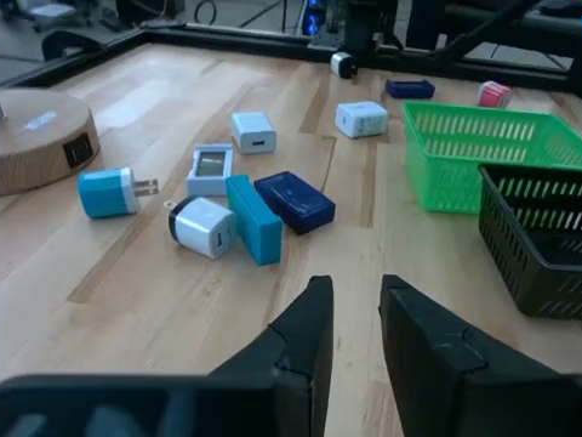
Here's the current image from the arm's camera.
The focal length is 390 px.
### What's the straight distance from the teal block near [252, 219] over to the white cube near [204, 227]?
Somewhere around 1.2 inches.

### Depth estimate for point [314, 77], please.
Estimated at 23.3 inches.

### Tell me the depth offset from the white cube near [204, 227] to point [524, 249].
That's about -1.7 inches.

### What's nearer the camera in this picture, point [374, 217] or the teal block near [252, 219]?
Going with the teal block near [252, 219].

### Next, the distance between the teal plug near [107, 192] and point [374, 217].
The distance is about 7.8 inches.

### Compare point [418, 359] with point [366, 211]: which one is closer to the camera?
The closer one is point [418, 359].

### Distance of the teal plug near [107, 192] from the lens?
11.3 inches or so.

